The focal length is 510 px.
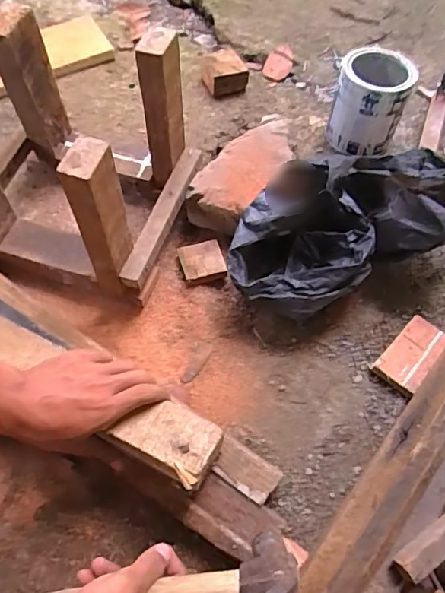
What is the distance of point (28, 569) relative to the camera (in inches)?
21.51

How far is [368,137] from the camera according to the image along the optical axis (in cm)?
79.4

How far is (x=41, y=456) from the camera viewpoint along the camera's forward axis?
23.74 inches

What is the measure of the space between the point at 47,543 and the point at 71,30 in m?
0.83

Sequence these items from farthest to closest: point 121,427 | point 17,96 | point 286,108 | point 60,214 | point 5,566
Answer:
point 286,108 > point 60,214 > point 17,96 > point 5,566 > point 121,427

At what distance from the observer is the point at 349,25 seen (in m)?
1.01

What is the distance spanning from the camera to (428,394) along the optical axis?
586 millimetres

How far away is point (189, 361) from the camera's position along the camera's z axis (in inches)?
26.15

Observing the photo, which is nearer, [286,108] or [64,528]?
[64,528]

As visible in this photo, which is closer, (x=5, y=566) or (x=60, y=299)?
(x=5, y=566)

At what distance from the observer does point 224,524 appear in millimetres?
523

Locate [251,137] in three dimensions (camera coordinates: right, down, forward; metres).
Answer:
(0.043, -0.240, 0.767)

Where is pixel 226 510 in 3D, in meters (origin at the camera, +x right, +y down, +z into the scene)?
(0.004, 0.223, 0.528)

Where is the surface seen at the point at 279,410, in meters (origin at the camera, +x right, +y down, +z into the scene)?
(0.071, 0.142, 0.633)

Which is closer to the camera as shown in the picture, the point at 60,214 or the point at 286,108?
the point at 60,214

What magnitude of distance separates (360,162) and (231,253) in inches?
8.28

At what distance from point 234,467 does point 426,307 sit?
1.174 ft

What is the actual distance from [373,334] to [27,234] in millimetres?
488

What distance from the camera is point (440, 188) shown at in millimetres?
698

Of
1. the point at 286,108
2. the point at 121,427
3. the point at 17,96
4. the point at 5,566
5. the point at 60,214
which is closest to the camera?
the point at 121,427

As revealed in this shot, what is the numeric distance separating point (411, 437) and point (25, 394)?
0.40m

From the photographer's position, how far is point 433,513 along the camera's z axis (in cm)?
54.2

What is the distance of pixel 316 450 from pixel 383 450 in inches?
3.27
